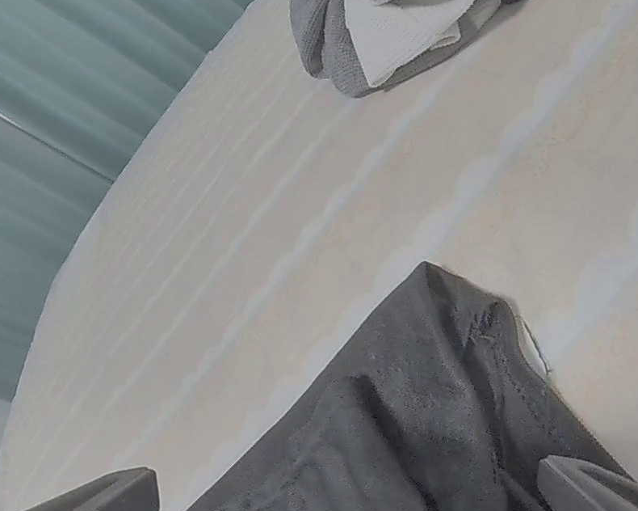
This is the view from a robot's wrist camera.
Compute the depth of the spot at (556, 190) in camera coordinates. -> I'd estimate 149 mm.
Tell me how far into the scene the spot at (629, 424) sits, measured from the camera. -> Roughly 97 mm.
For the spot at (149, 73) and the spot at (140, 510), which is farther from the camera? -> It would be the spot at (149, 73).
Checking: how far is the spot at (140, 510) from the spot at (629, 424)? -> About 133 mm, straight-line.
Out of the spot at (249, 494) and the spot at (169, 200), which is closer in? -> Going with the spot at (249, 494).
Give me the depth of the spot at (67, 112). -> It's roughly 1304 mm from the lens.
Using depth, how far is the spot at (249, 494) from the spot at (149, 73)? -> I get 1455 mm.
